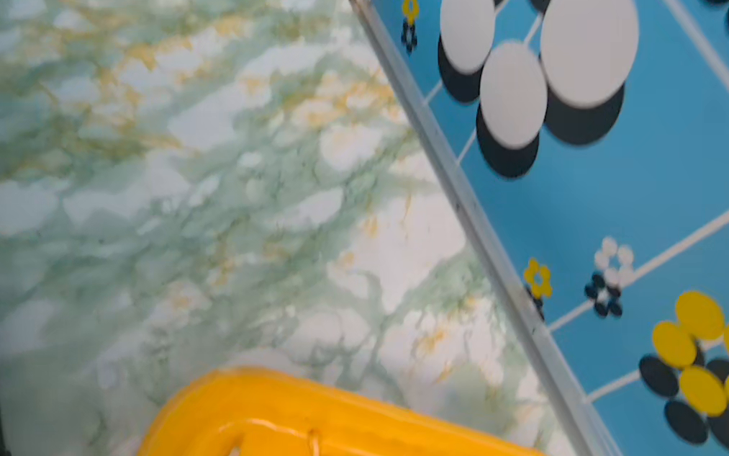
The photo places the counter at (182, 171) at a depth of 36.7 centimetres.
Measured from the camera, the spot at pixel (24, 175) is 33.4 centimetres away.
The spot at pixel (68, 188) appears at a camera distance of 33.8 centimetres.
The spot at pixel (684, 351) appears at a camera distance of 31.9 centimetres.
The counter at (182, 171) lies at a distance from the spot at pixel (139, 73) of about 10.1 centimetres.
The distance between the camera and the spot at pixel (3, 429) comes out to 26.3 centimetres.
Ranking the spot at pixel (130, 366) and the spot at pixel (139, 73) by depth, the farther comes out as the spot at pixel (139, 73).
